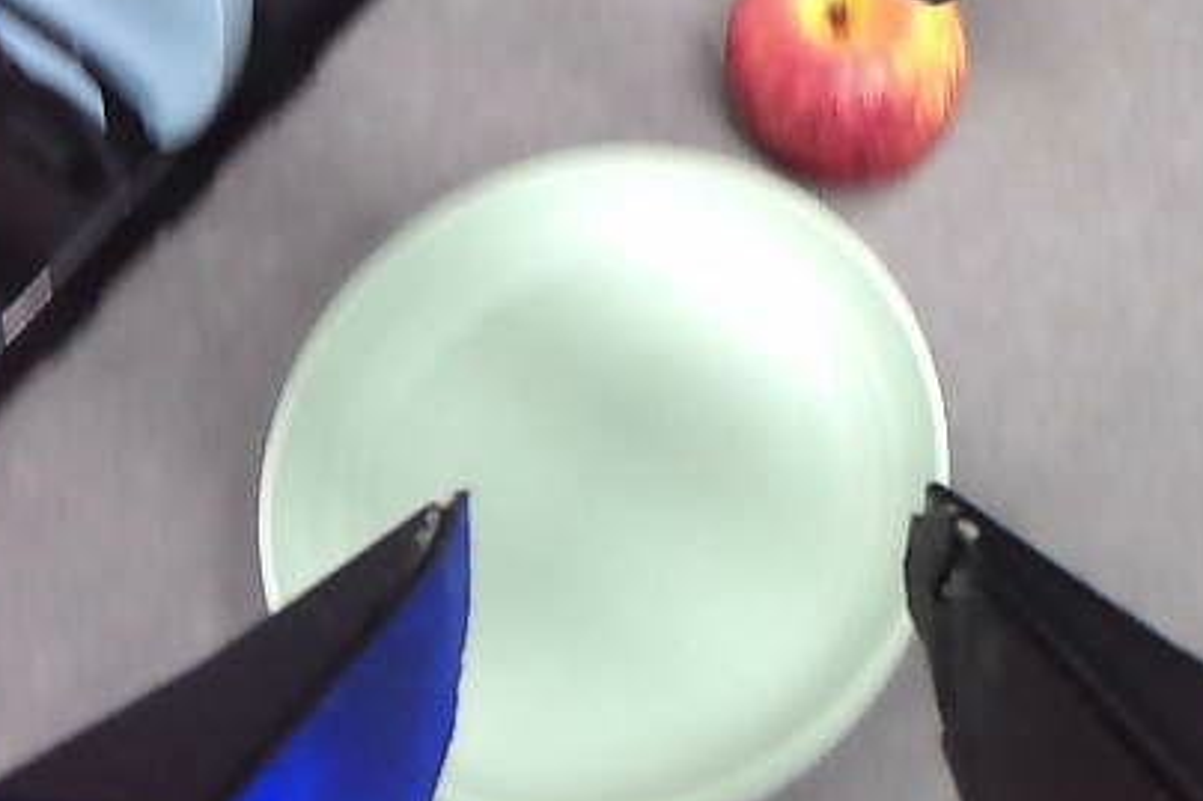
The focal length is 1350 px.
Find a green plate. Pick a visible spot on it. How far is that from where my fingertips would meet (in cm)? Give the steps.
Where the fingertips would meet: at (705, 586), depth ≈ 12.3 cm
Green plate: at (668, 376), depth ≈ 41.4 cm
Forward = object depth - fingertip depth = 41.4 - 12.3 = 29.1 cm
Right of the fingertips ≈ -0.9 cm
Down from the fingertips ≈ 0.6 cm
Total distance = sqrt(forward^2 + right^2 + down^2) = sqrt(29.1^2 + (-0.9)^2 + 0.6^2) = 29.1 cm
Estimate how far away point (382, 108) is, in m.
0.483
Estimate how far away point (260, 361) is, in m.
0.451
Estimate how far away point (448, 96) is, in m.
0.478
